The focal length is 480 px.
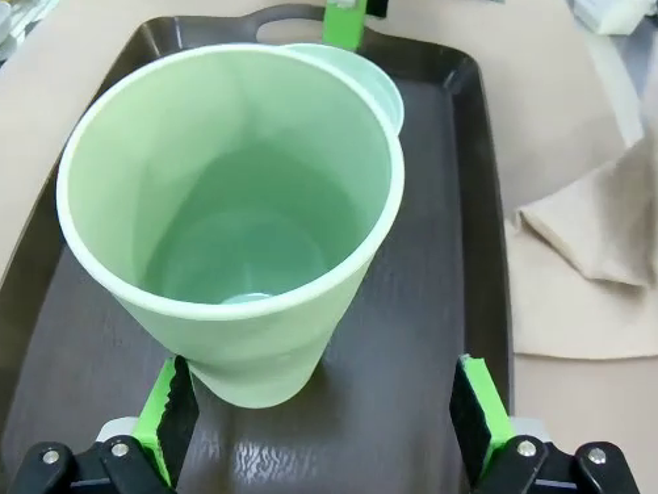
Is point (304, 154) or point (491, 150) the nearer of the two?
point (304, 154)

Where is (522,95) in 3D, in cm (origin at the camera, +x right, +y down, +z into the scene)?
(16.9, -13.1, 37.7)

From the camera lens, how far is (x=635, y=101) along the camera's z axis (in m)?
1.78

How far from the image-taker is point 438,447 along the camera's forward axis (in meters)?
0.23

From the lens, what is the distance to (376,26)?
41.0cm

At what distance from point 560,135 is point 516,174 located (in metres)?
0.07

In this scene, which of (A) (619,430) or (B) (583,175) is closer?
(A) (619,430)

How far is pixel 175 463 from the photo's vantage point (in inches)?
4.25

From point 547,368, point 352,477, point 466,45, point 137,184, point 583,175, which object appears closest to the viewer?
point 137,184

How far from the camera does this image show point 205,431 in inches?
8.91

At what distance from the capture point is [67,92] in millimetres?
346

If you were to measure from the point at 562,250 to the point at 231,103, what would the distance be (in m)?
0.26

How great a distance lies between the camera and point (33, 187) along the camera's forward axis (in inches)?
11.69

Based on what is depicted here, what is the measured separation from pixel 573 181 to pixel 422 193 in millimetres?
125

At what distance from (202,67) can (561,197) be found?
0.28 metres

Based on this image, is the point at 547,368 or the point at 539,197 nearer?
the point at 547,368

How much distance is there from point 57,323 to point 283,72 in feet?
0.72

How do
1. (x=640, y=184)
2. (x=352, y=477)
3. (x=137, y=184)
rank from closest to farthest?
1. (x=137, y=184)
2. (x=352, y=477)
3. (x=640, y=184)

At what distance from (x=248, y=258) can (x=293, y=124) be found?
0.06 metres

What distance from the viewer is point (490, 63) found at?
0.40m

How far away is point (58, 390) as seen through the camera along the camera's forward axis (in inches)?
8.97

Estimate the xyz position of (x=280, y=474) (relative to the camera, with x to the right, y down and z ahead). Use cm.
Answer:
(-2.4, 11.4, 21.8)

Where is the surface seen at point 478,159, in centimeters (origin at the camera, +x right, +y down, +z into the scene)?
(10.0, -5.8, 30.3)
